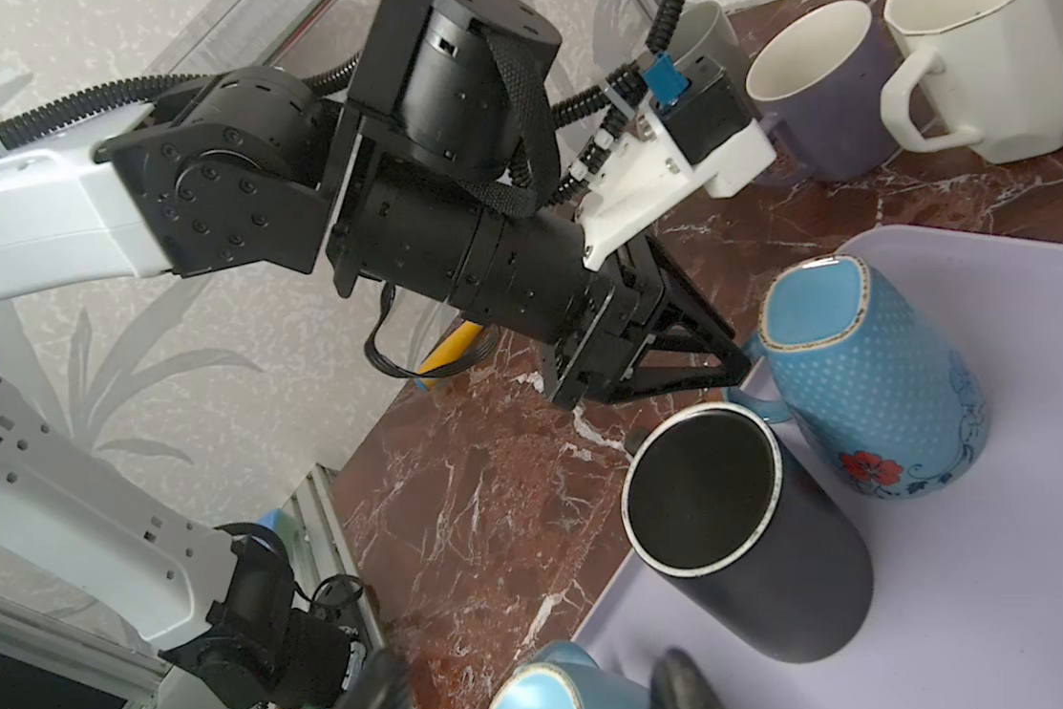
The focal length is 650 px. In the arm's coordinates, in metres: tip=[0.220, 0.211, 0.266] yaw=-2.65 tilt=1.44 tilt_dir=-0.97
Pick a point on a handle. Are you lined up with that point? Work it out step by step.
Handle: at (896, 97)
Going straight down, the gripper lands: below the image
Gap right in the image ≈ 0.143 m
Gap up in the image ≈ 0.291 m
Image right, in the arm's axes = (cos(yaw), sin(yaw)) = (cos(-2.65), sin(-2.65)) = (-0.882, -0.472)
Image up, in the arm's axes = (-sin(yaw), cos(yaw)) = (0.472, -0.882)
Move = gap right * image right + gap up * image up = 0.143 * (-0.882, -0.472) + 0.291 * (0.472, -0.882) = (0.011, -0.324) m
Goal = tip + move = (0.220, 0.211) + (0.011, -0.324) = (0.231, -0.113) m
Length of the move = sqrt(0.011^2 + (-0.324)^2) = 0.324 m
Lined up (within 0.02 m)? 0.324 >= 0.02, so no
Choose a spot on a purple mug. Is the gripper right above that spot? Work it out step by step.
Purple mug: at (844, 77)
Going straight down, the gripper lands: below the image
Gap right in the image ≈ 0.141 m
Gap up in the image ≈ 0.370 m
Image right, in the arm's axes = (cos(yaw), sin(yaw)) = (cos(-2.65), sin(-2.65)) = (-0.882, -0.472)
Image up, in the arm's axes = (-sin(yaw), cos(yaw)) = (0.472, -0.882)
Move = gap right * image right + gap up * image up = 0.141 * (-0.882, -0.472) + 0.370 * (0.472, -0.882) = (0.050, -0.393) m
Goal = tip + move = (0.220, 0.211) + (0.050, -0.393) = (0.270, -0.182) m
Length of the move = sqrt(0.050^2 + (-0.393)^2) = 0.396 m
Lined up (within 0.02 m)? 0.396 >= 0.02, so no
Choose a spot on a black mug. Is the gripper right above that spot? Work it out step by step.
Black mug: at (736, 527)
Going straight down, the gripper lands: below the image
Gap right in the image ≈ -0.012 m
Gap up in the image ≈ 0.117 m
Image right, in the arm's axes = (cos(yaw), sin(yaw)) = (cos(-2.65), sin(-2.65)) = (-0.882, -0.472)
Image up, in the arm's axes = (-sin(yaw), cos(yaw)) = (0.472, -0.882)
Move = gap right * image right + gap up * image up = -0.012 * (-0.882, -0.472) + 0.117 * (0.472, -0.882) = (0.066, -0.098) m
Goal = tip + move = (0.220, 0.211) + (0.066, -0.098) = (0.286, 0.113) m
Length of the move = sqrt(0.066^2 + (-0.098)^2) = 0.118 m
Lined up (within 0.02 m)? 0.118 >= 0.02, so no
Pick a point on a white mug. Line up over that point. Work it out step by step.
White mug: at (1035, 97)
Going straight down, the gripper lands: below the image
Gap right in the image ≈ 0.200 m
Gap up in the image ≈ 0.289 m
Image right, in the arm's axes = (cos(yaw), sin(yaw)) = (cos(-2.65), sin(-2.65)) = (-0.882, -0.472)
Image up, in the arm's axes = (-sin(yaw), cos(yaw)) = (0.472, -0.882)
Move = gap right * image right + gap up * image up = 0.200 * (-0.882, -0.472) + 0.289 * (0.472, -0.882) = (-0.040, -0.349) m
Goal = tip + move = (0.220, 0.211) + (-0.040, -0.349) = (0.180, -0.138) m
Length of the move = sqrt((-0.040)^2 + (-0.349)^2) = 0.351 m
Lined up already (within 0.02 m)? 0.351 >= 0.02, so no
